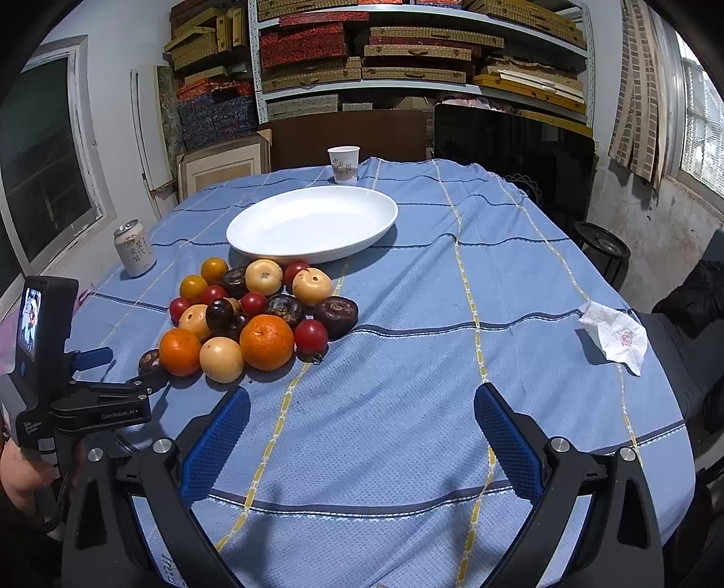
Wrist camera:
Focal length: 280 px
Measure point <247, 438> to point <557, 150>, straight line. Report lengths in cm. Number only.
172.3
Does point <253, 450> or point <448, 398> sit farther from the camera?
point <448, 398>
distance camera point <253, 227>
Report lengths in cm. Number only.
41.1
